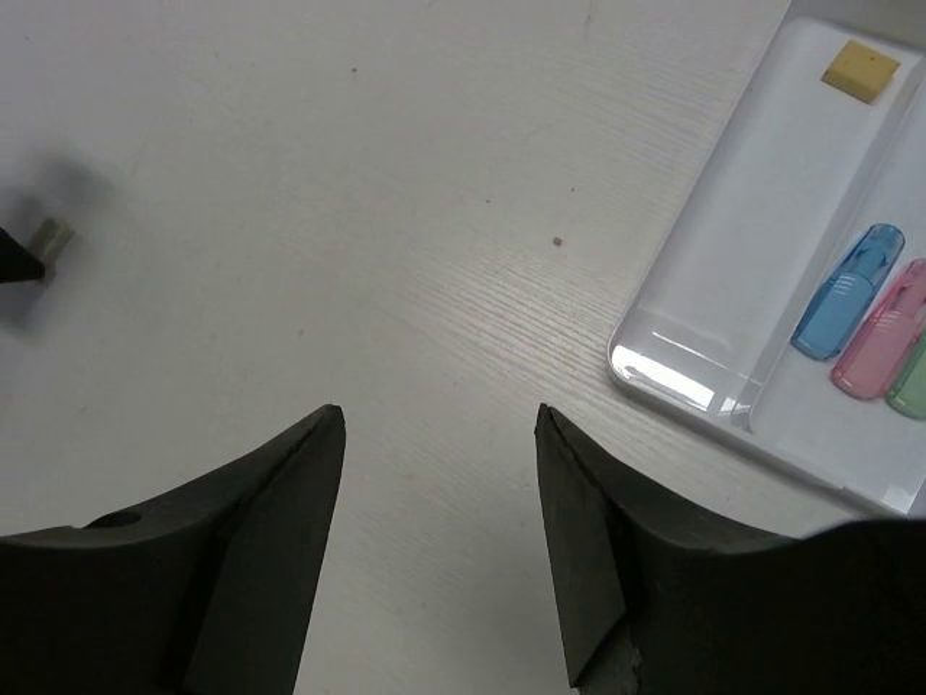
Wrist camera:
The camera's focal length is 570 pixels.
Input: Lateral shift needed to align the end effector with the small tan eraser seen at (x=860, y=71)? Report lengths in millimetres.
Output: Just about 241 mm to the right.
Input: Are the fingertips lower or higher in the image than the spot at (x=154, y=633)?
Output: The fingertips are higher in the image.
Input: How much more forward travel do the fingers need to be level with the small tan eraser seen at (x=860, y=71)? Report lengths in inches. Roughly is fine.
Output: That'd be 10 in.
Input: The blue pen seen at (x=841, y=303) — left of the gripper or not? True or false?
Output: false
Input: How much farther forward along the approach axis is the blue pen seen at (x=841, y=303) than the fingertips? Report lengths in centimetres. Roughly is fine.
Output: 14 cm.
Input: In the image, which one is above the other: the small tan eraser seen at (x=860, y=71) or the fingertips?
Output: The small tan eraser seen at (x=860, y=71) appears above the fingertips in the image.
